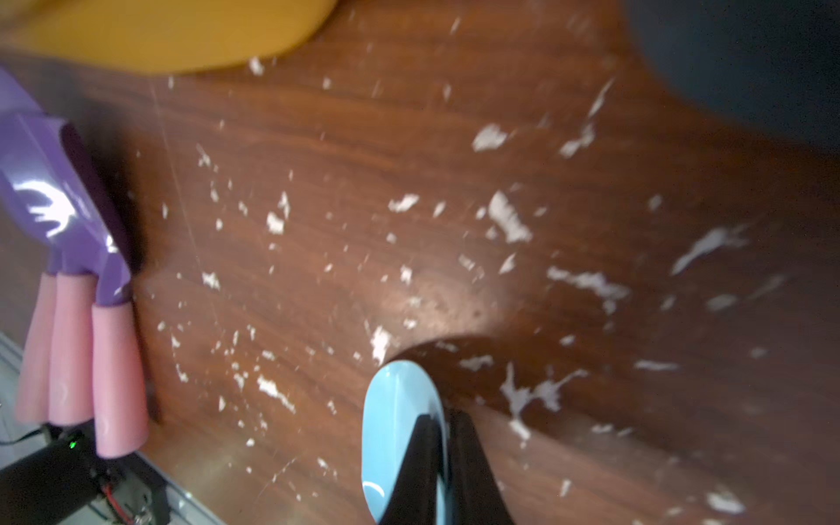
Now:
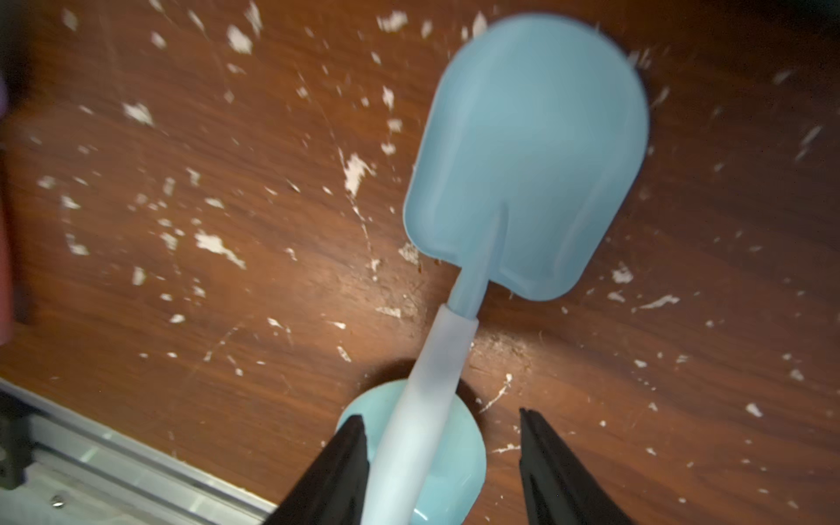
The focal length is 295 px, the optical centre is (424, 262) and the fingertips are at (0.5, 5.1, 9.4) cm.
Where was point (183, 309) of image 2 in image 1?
[254, 436]
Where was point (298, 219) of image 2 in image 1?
[334, 378]
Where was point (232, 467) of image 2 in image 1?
out of view
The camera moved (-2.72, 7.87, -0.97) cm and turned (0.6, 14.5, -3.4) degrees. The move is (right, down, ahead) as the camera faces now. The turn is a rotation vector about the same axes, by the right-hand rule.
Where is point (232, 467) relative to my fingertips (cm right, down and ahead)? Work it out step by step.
Same point in image 1: out of view, so can't triangulate
Depth ≈ 18.3 cm
Right of the camera ≈ -11.9 cm
Down from the camera ≈ 11.9 cm
Offset = (right, down, depth) - fingertips = (-11.9, 11.9, 18.3) - (0.5, 5.1, 9.4) = (-12.4, 6.8, 8.9) cm
Would closing now pinch that exact spot? no
